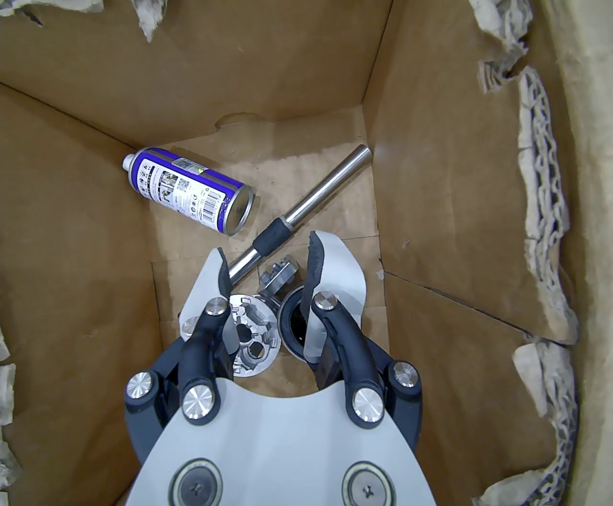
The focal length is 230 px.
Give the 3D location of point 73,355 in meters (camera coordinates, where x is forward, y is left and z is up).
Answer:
(0.149, 0.149, -0.071)

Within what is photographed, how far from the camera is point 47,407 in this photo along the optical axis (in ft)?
0.409

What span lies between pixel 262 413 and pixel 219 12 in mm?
153

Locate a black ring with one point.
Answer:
(290, 326)

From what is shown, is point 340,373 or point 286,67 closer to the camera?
point 340,373

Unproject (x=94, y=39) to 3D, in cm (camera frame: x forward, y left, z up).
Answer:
(9.6, 9.3, 9.9)

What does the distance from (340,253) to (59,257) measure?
18.2 centimetres

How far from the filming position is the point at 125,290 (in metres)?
0.197

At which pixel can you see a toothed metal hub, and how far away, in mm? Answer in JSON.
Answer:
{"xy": [253, 339], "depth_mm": 165}

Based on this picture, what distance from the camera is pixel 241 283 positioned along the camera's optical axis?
0.716 ft

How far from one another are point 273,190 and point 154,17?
13.7 centimetres

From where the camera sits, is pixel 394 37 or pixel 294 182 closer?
pixel 394 37

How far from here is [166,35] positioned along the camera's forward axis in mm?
101

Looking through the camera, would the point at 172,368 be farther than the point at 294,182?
No

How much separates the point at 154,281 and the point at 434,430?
10.03 inches

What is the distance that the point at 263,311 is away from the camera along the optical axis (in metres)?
0.165

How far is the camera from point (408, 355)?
0.517 ft

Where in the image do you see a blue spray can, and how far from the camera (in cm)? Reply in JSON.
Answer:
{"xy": [192, 189], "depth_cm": 17.7}

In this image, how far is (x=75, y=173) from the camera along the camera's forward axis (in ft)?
0.531

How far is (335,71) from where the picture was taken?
0.145 meters

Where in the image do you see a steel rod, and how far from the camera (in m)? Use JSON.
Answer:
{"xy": [324, 185], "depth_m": 0.192}
